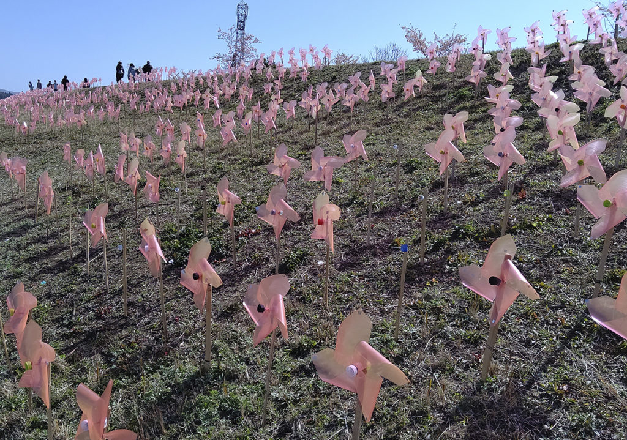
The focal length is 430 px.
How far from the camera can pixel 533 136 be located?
779cm

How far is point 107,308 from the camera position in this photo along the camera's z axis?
14.7 ft

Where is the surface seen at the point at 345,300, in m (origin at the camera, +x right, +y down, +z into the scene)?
(0.31, 0.76, 4.13)

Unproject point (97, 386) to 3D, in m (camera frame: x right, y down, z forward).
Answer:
(-1.69, 1.30, 3.39)

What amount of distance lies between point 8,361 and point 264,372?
2.18m

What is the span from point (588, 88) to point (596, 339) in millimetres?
4825

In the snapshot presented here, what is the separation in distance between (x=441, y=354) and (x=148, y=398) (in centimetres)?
218

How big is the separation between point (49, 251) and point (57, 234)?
2.18 feet

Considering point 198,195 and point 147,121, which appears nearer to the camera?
point 198,195

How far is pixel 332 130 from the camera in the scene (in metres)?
10.5

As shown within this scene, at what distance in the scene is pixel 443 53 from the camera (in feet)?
89.8

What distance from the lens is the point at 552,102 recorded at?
557 centimetres

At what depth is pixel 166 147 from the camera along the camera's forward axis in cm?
734

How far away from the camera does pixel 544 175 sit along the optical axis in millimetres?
6035

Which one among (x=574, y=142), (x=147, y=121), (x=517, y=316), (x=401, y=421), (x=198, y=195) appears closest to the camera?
(x=401, y=421)

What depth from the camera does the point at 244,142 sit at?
1055 cm

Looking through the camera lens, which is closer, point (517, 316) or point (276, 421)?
point (276, 421)

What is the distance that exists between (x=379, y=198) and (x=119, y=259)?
11.9 feet

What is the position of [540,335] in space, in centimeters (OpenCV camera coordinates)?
(174, 89, 333)

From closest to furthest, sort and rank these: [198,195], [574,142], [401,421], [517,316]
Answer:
[401,421] < [517,316] < [574,142] < [198,195]

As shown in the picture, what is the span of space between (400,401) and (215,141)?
31.2ft

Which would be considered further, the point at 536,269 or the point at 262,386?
the point at 536,269

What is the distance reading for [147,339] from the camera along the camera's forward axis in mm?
3896
